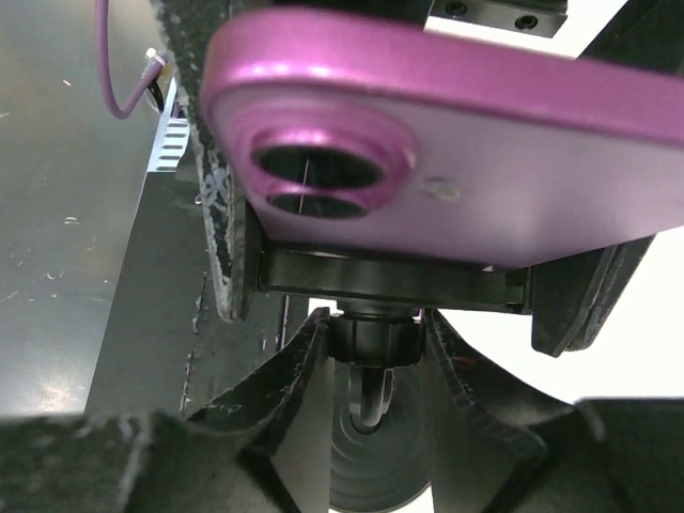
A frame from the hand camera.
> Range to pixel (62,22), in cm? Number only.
47.0
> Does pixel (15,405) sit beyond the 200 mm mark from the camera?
yes
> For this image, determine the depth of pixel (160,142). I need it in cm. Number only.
41.0
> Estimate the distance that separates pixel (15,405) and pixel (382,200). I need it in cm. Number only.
36.2
